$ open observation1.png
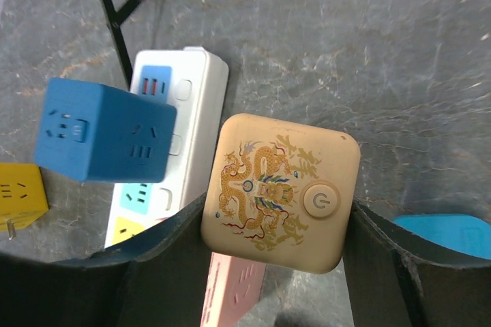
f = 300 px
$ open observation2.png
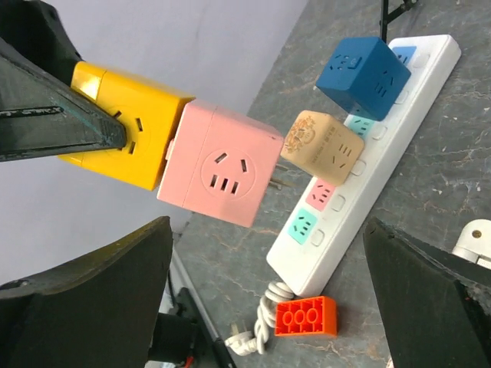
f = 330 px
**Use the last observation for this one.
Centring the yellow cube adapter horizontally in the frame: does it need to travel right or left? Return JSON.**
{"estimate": "left"}

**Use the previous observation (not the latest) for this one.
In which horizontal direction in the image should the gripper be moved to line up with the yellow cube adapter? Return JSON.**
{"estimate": "left"}

